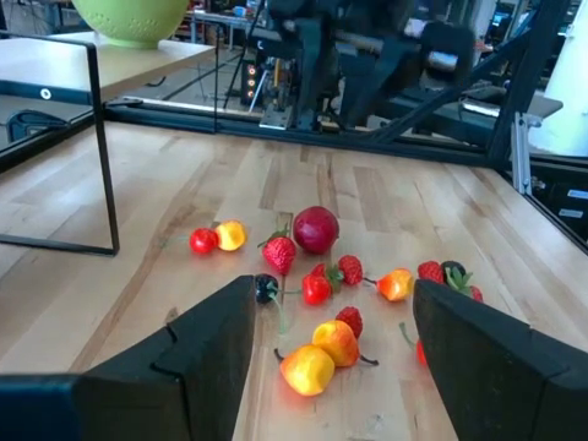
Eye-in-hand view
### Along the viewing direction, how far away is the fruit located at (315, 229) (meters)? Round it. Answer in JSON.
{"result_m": 0.40}

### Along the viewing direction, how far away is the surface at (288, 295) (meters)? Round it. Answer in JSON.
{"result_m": 0.36}

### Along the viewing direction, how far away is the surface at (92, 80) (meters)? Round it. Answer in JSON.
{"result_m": 0.30}

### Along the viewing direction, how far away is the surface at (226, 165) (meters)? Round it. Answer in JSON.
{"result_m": 0.59}

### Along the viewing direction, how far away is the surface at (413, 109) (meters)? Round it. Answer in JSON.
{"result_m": 0.81}

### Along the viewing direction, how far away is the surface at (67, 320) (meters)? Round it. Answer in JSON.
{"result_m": 0.30}

